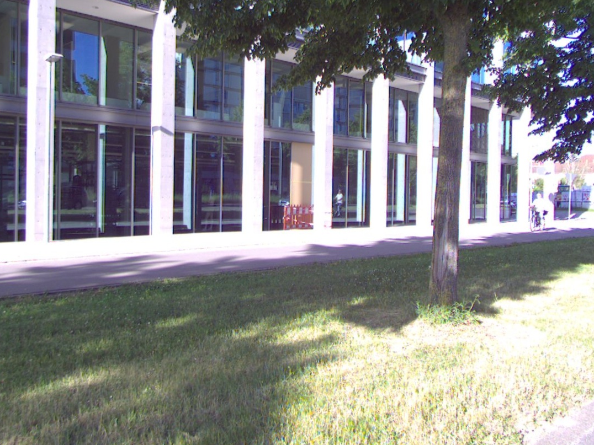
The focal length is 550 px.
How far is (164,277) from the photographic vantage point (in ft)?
30.1

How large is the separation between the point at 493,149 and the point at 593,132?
1817 centimetres

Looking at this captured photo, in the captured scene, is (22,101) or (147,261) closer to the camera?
(147,261)

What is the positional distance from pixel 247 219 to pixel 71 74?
27.7 meters

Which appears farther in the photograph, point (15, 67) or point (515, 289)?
point (15, 67)

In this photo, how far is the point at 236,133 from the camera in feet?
67.5

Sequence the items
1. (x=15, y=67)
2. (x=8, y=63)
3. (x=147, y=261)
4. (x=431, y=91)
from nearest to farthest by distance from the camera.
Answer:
(x=147, y=261), (x=15, y=67), (x=8, y=63), (x=431, y=91)

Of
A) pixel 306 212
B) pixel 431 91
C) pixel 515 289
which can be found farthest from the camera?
pixel 431 91

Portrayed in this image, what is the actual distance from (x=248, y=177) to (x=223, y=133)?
7.87 feet

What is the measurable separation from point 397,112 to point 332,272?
1963cm

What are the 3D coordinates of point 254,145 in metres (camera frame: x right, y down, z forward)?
(-1.47, -2.56, 18.61)

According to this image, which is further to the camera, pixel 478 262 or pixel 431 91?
pixel 431 91

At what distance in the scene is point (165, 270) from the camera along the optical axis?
9.79 m

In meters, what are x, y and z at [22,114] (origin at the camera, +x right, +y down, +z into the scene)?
(-7.79, -2.94, 14.65)

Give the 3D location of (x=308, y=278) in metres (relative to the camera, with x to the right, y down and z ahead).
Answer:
(0.18, 0.89, 9.26)

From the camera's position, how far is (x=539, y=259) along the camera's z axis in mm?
13283

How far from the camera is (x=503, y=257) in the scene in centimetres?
1320

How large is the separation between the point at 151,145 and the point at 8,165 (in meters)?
4.53

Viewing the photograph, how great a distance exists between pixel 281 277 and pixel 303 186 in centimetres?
1405

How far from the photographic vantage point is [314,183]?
21.4 metres

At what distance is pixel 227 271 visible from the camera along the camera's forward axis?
10.1 meters

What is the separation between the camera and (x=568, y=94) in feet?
46.3

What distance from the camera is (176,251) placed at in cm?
1230
